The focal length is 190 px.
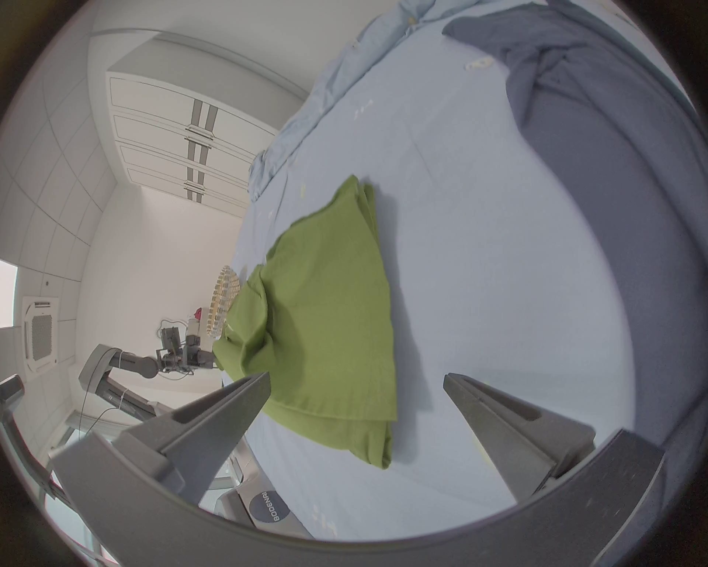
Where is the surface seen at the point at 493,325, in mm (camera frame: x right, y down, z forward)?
(77, 23, 89)

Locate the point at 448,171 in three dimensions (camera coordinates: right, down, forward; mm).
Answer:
(77, -90, 131)

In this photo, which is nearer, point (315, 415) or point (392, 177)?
point (315, 415)

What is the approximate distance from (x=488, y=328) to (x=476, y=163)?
4.65 inches

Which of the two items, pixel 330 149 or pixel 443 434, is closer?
pixel 443 434

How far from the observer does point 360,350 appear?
146mm

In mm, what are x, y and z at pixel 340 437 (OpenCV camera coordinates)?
(-10, 126, 130)

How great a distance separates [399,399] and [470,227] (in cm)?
12.6

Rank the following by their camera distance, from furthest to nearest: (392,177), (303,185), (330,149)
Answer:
(303,185) → (330,149) → (392,177)

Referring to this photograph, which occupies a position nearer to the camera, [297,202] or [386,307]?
[386,307]

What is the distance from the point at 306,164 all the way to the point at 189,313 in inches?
148.12

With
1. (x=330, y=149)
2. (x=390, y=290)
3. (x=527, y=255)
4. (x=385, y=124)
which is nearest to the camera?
(x=527, y=255)

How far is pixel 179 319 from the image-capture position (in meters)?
2.645

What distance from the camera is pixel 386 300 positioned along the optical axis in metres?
0.138

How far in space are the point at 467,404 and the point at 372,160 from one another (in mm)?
255

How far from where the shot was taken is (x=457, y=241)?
11.6 centimetres

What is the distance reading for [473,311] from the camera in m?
0.099

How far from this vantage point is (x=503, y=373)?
7.8cm

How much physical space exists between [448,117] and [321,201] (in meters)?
0.209

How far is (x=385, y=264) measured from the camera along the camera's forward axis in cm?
15.8

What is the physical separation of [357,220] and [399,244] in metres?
0.044

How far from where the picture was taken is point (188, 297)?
2740 millimetres

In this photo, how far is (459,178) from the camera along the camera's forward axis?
0.405ft
